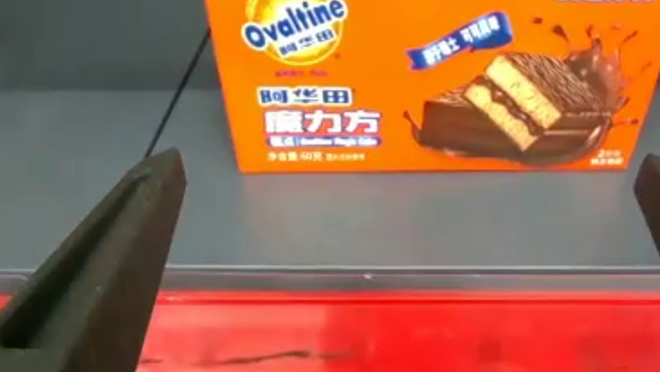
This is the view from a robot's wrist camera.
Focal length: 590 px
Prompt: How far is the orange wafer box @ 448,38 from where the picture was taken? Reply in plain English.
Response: I'd say 23.4cm.

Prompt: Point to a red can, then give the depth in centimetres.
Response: I don't see a red can.

